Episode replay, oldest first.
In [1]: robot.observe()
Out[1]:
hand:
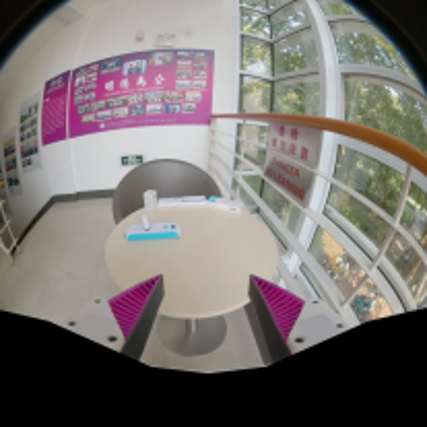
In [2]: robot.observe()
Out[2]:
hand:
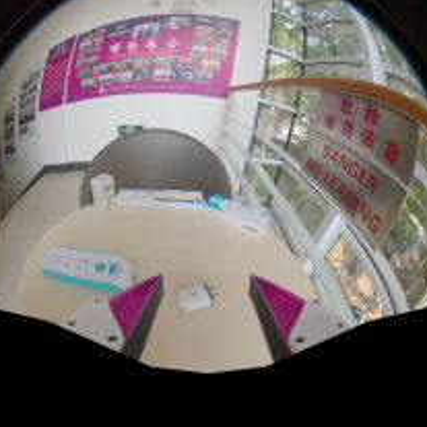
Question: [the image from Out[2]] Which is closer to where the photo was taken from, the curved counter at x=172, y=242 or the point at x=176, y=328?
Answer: The point at x=176, y=328

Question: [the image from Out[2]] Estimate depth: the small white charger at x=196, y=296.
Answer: 0.8 ft

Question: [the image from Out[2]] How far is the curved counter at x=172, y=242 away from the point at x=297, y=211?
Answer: 6.7 ft

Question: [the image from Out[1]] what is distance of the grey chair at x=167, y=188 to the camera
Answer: 4.6 ft

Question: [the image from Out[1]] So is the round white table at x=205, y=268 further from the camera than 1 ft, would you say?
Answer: Yes

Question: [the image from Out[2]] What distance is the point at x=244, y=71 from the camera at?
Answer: 5.3 ft

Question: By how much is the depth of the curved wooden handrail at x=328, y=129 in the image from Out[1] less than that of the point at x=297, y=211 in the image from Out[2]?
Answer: 5.3 ft

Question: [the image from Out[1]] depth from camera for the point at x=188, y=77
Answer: 6.2 ft

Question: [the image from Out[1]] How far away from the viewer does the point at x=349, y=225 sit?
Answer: 4.4 ft

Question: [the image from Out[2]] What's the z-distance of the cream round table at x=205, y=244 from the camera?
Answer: 1.2 ft

